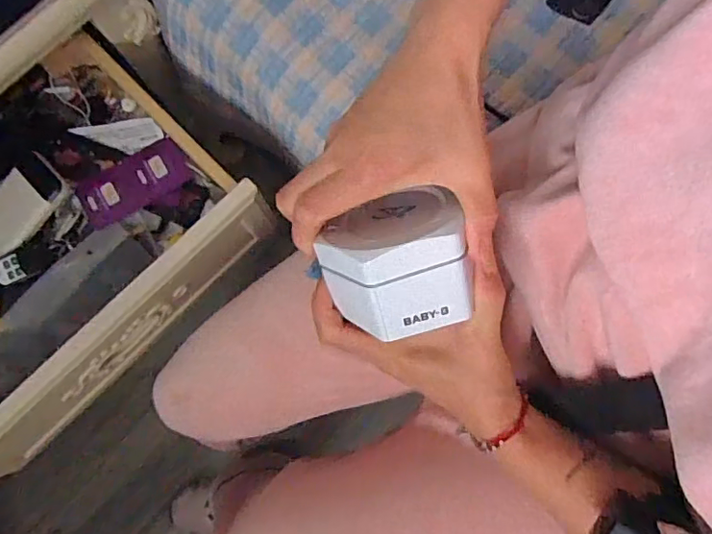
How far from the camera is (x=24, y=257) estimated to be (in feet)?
1.872

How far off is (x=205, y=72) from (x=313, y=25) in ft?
0.480

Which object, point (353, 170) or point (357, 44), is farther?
point (357, 44)

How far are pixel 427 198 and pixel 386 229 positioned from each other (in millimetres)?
35

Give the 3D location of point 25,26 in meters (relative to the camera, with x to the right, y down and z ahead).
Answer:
(-0.291, -0.212, 0.476)

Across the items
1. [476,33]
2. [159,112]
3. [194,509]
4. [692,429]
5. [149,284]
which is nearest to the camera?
[692,429]

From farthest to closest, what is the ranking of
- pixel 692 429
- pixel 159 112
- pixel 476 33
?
pixel 159 112
pixel 476 33
pixel 692 429

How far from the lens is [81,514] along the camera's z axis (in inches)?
35.34

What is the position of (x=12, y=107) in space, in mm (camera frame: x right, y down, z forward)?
(-381, -178, 601)

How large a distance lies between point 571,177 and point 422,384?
160 mm

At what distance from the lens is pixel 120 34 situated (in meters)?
0.571

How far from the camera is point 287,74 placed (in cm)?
53.2

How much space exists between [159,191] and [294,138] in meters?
0.164

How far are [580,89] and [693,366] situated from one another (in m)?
0.206

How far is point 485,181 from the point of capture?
11.34 inches

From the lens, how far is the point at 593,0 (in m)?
0.288

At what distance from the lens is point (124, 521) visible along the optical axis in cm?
90.9

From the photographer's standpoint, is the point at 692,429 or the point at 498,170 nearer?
the point at 692,429

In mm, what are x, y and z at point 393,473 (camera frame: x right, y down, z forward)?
(30, 165, 433)

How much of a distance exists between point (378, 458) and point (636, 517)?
226 mm

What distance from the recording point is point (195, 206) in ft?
1.908

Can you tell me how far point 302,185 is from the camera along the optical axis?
0.309m

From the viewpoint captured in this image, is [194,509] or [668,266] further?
[194,509]
